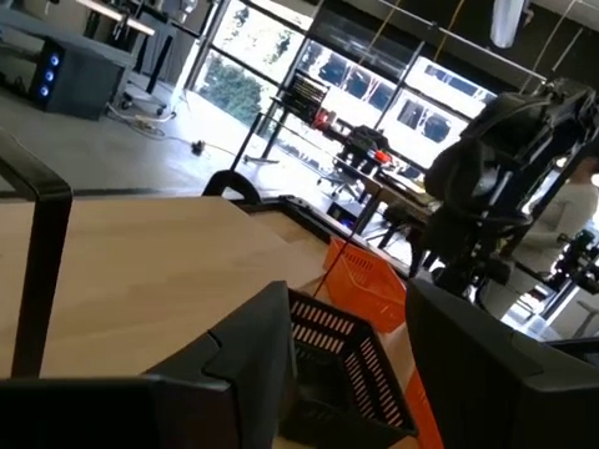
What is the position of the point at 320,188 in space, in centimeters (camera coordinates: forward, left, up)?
(367.5, -18.9, 32.2)

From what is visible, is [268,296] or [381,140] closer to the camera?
[268,296]

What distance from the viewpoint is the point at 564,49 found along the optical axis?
10.974 feet

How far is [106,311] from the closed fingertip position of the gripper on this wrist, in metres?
0.233

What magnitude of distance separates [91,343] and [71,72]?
3.473 m

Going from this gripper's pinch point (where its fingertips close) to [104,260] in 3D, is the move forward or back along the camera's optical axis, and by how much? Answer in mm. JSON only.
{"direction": "forward", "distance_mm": 224}

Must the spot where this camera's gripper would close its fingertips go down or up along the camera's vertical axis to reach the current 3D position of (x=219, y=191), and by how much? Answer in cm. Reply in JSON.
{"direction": "up", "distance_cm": 8.0}

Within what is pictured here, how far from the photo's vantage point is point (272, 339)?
0.260ft

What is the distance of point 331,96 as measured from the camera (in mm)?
3812

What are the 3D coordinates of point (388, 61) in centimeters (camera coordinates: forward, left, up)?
(369.6, -82.1, 149.6)

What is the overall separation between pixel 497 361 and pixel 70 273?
310 mm

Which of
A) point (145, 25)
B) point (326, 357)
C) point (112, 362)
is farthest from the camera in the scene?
point (145, 25)

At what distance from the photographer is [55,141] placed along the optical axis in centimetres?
270.8

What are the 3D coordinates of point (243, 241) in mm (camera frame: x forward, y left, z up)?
(502, 68, -21)

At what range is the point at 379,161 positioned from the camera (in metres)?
3.783

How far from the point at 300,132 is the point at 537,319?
2.655 meters

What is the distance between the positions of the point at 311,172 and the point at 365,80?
0.992 m

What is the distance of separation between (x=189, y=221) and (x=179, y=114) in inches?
155.48

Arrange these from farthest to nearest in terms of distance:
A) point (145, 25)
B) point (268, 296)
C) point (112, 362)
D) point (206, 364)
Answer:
point (145, 25)
point (112, 362)
point (268, 296)
point (206, 364)

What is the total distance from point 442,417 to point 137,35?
160.11 inches

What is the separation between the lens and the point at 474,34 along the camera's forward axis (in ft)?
11.577

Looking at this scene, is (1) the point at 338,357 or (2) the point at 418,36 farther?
(2) the point at 418,36

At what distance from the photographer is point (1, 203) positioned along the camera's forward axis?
1.084ft

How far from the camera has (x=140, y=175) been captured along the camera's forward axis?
2911mm

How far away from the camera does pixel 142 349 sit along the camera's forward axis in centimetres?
27.0

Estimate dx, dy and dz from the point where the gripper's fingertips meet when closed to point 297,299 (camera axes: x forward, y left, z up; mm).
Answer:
(325, 15, -61)
